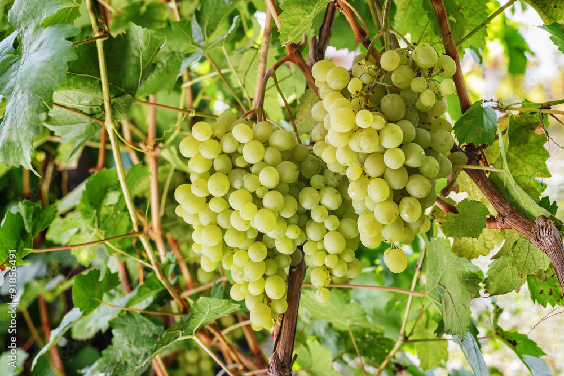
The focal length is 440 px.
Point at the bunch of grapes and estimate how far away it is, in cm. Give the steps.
Position in the image: (387, 140)
Opposite edges: (384, 53), (394, 271)
Span in pixels = √((394 − 384)² + (271 − 53)²) = 218 px
Real span ≈ 19.5 cm
Distance = focal length × real span / span in pixels = 440 × 19.5 / 218 = 39.4 cm
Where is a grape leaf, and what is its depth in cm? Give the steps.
Position in the image: (120, 74)
Opposite edges: (48, 120), (163, 38)
Span in pixels = √((163 − 48)² + (120 − 38)²) = 141 px
Real span ≈ 17.1 cm
Distance = focal length × real span / span in pixels = 440 × 17.1 / 141 = 53.4 cm
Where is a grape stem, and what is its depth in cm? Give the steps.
Position in the image: (479, 168)
Opposite edges: (452, 165), (505, 170)
Span in pixels = √((505 − 452)² + (170 − 165)²) = 53 px
Real span ≈ 5.2 cm
Distance = focal length × real span / span in pixels = 440 × 5.2 / 53 = 43.2 cm
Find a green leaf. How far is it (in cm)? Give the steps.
Position in the image: (193, 323)
Opposite edges: (139, 367), (230, 300)
Span in pixels = √((230 − 139)² + (367 − 300)²) = 113 px
Real span ≈ 13.4 cm
Distance = focal length × real span / span in pixels = 440 × 13.4 / 113 = 52.2 cm
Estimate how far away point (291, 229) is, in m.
0.428
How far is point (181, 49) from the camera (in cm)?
69.3
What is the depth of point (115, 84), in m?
0.547
